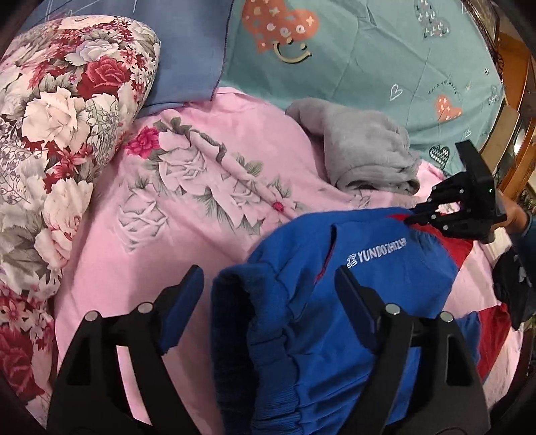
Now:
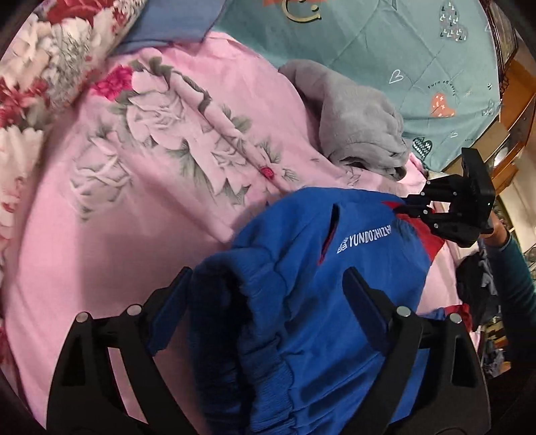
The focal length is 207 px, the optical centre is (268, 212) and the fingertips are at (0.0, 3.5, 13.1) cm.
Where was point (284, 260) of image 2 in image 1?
[284, 272]
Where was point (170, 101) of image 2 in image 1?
[193, 155]
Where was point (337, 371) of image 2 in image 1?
[347, 374]
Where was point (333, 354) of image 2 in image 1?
[344, 359]
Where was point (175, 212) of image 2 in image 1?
[202, 243]
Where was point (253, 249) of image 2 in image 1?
[258, 264]
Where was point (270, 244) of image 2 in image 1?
[272, 259]
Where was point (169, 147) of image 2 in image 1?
[195, 193]
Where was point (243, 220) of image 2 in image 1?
[255, 245]
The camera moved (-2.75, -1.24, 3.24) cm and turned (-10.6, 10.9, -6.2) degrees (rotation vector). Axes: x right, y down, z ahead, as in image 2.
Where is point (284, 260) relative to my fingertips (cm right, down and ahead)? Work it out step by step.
Same point in image 1: (284, 272)
Lens distortion: small
Corrected for the turn = (284, 272) rotated by (10.6, -10.9, 6.2) degrees = (240, 232)
Disparity in x = 240 - 284 = -44 px
Pixels from centre = 240 - 268 = -28 px
Depth = (focal length * move right - pixels from centre * move ahead) / disparity = (207 * (-2.75) - (-28) * 3.24) / (-44) = (-569.25 - (-90.72)) / (-44) = -478.53 / (-44) = 10.9 cm
Right of the camera = (x - centre x) * depth / focal length = (284 - 268) * 10.9 / 207 = 0.8 cm
Down from the camera = (y - centre y) * depth / focal length = (260 - 212) * 10.9 / 207 = 2.5 cm
Offset = (right, down, depth) - fingertips = (0.8, 2.5, 10.9) - (0.0, 3.5, 13.1) = (0.8, -1.0, -2.2) cm
Between the fingers? maybe
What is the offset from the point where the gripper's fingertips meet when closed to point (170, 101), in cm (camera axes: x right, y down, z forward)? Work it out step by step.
Same point in image 1: (193, 155)
Lens distortion: too large to triangulate
Depth by eye ≈ 16.3 cm
Right of the camera ≈ -9.5 cm
Down from the camera ≈ -10.8 cm
Offset = (right, down, depth) - fingertips = (-9.5, -10.8, 16.3) - (0.0, 3.5, 13.1) = (-9.5, -14.3, 3.2) cm
Between the fingers? no
